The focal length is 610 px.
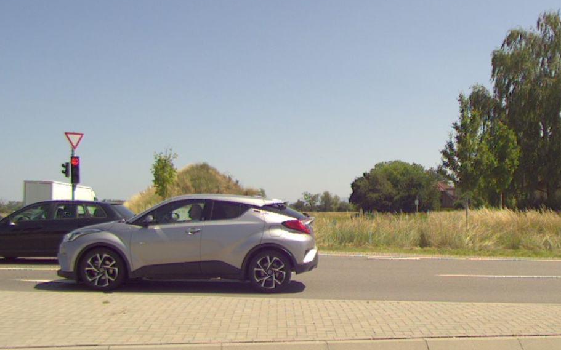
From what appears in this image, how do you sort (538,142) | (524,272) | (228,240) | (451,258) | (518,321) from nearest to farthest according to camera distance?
(518,321) < (228,240) < (524,272) < (451,258) < (538,142)

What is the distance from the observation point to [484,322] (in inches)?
250

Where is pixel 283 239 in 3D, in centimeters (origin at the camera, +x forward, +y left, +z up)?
(958, -6, -99)

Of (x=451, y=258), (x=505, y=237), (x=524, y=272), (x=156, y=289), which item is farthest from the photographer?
(x=505, y=237)

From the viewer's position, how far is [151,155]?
39.8 m

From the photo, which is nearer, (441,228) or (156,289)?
(156,289)

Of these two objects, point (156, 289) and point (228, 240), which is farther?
point (228, 240)

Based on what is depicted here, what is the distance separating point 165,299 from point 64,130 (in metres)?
21.3

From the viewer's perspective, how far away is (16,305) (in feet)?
23.0

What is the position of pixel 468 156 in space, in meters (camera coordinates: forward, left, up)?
(24.59, -7.75, 0.72)

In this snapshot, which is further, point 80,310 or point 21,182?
point 21,182

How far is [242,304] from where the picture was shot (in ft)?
23.6

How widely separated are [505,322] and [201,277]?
5817mm

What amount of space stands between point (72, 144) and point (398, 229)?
573 inches

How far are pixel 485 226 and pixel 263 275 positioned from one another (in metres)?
14.5

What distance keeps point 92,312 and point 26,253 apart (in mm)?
9599

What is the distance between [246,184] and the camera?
48.2m

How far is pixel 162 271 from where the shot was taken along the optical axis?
9801 mm

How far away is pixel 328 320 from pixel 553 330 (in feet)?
7.77

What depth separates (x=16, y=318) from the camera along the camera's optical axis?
20.7ft

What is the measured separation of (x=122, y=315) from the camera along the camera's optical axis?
6415mm

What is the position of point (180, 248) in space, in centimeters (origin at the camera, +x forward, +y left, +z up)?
(964, 156, -113)

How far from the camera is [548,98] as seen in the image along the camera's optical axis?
42024 millimetres
